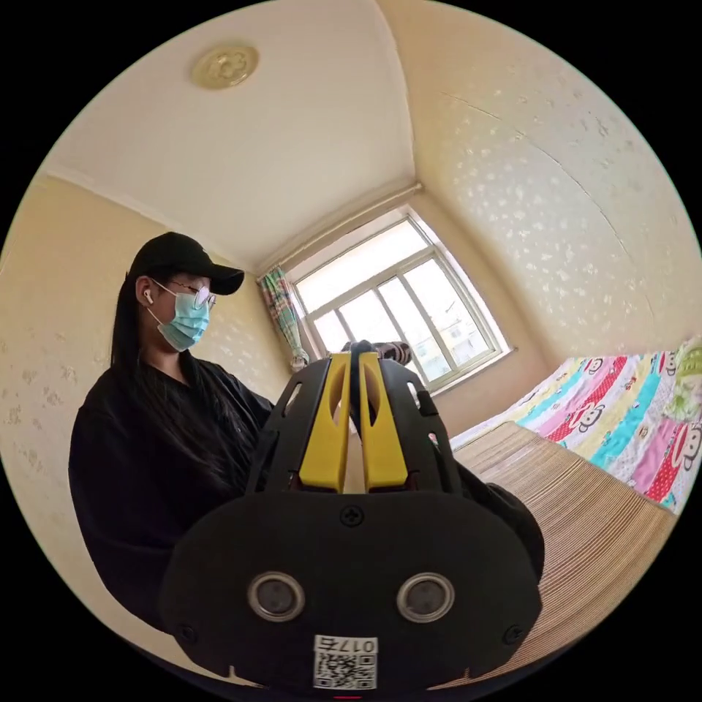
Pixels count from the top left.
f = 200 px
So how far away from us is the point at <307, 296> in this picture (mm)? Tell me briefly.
The depth of the point at <307, 296> is 2337 mm.

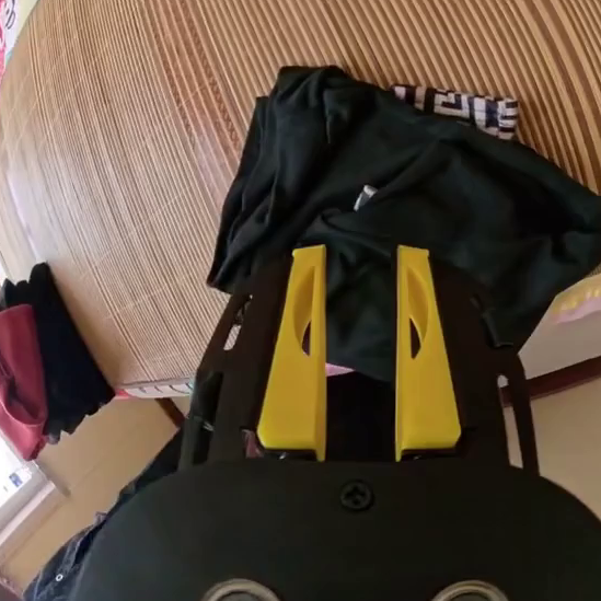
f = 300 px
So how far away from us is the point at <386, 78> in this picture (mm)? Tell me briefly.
The depth of the point at <386, 78> is 151 mm.

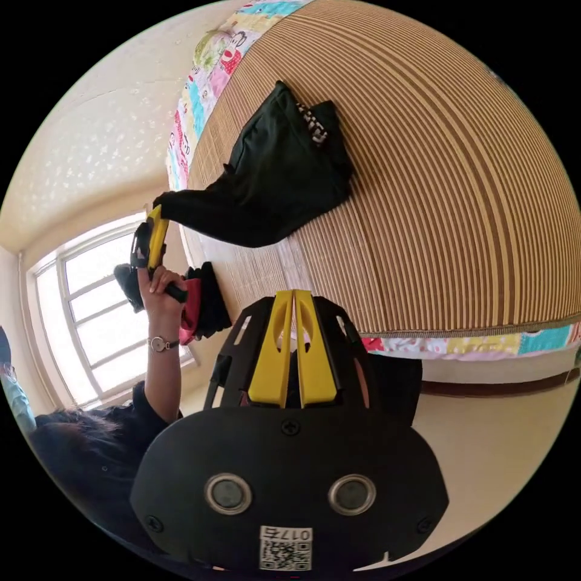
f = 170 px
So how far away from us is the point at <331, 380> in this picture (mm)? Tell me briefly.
The depth of the point at <331, 380> is 64 mm.

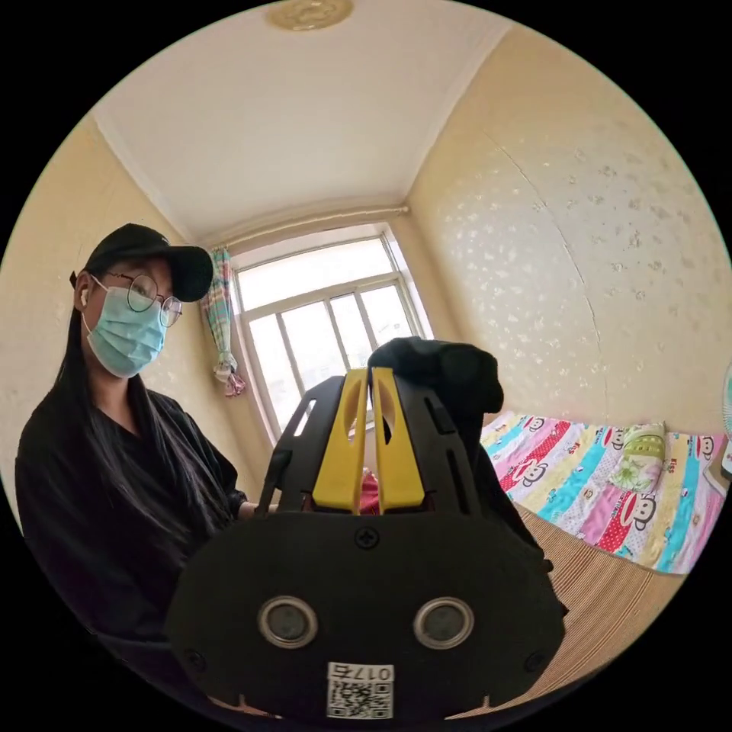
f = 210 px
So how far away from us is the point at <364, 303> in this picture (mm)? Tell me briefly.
The depth of the point at <364, 303> is 1974 mm.

